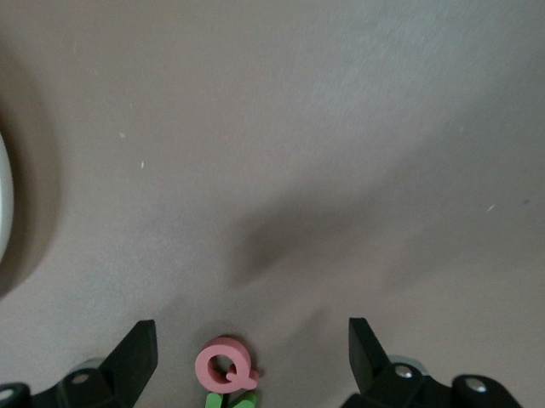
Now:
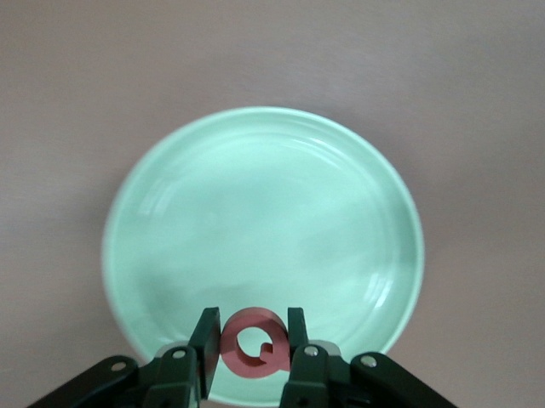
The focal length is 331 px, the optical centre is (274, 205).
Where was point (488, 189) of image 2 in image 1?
out of view
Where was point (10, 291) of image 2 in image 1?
[481, 87]
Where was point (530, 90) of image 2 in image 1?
out of view
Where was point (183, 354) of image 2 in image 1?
on the gripper
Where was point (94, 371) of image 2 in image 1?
on the gripper
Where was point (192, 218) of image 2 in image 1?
out of view
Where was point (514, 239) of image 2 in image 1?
out of view
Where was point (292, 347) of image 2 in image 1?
on the gripper
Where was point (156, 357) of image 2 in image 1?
on the gripper
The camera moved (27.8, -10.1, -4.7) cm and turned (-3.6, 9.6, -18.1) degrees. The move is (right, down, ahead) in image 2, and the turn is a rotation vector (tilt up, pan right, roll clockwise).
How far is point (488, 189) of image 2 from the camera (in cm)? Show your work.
In image 1: out of view, so can't triangulate
Depth ≈ 22.5 cm
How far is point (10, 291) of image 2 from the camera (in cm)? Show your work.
In image 1: (481, 87)
Lens distortion: small
With the camera's turn undone = (481, 87) rotated by (3.6, -9.6, 18.1) degrees = (441, 133)
Shift in x = 441 - 10 = 431 px
Pixels from centre = 441 - 274 = 167 px
Depth = (focal length · move right - pixels from centre · move ahead) / shift = (331 · 27.8 - 167 · (-4.7)) / 431 = (9201.8 - (-784.9)) / 431 = 9986.7 / 431 = 23.2 cm
